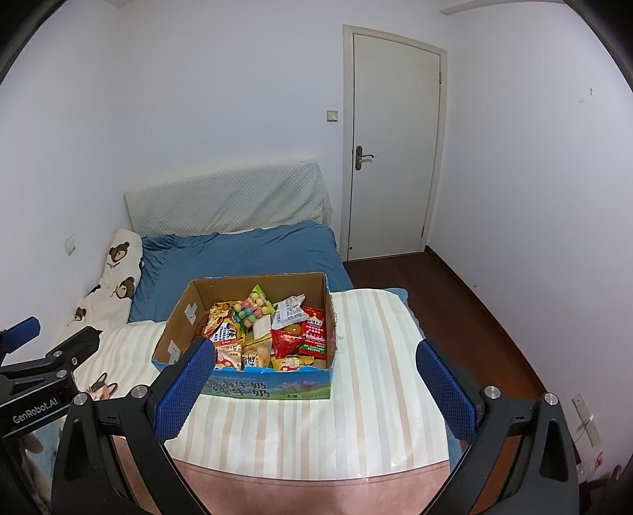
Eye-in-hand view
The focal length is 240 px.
<question>Which of these two is further from the camera: the red packet seen at (313, 337), the closed white door seen at (396, 147)?</question>
<answer>closed white door</answer>
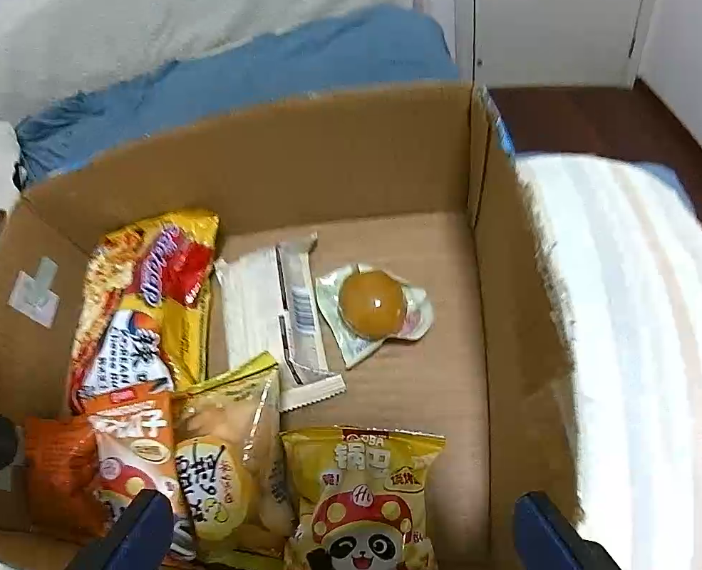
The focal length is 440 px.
<question>Which of these two is further from the camera: the wafer pack seen at (266, 308), the panda packet seen at (361, 507)?</question>
<answer>wafer pack</answer>
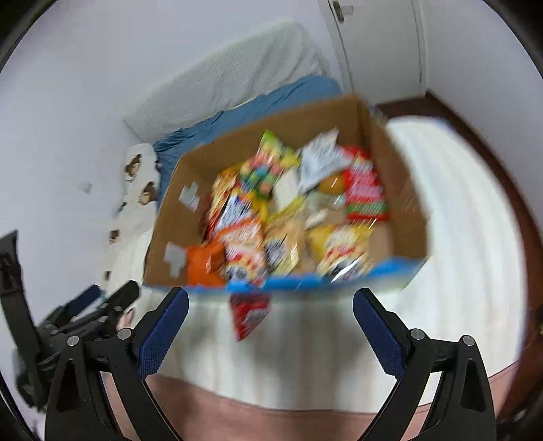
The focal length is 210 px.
<question>Which of these two is further from the camera: the red packet seen at (365, 193), the cardboard box seen at (210, 159)?</question>
<answer>cardboard box</answer>
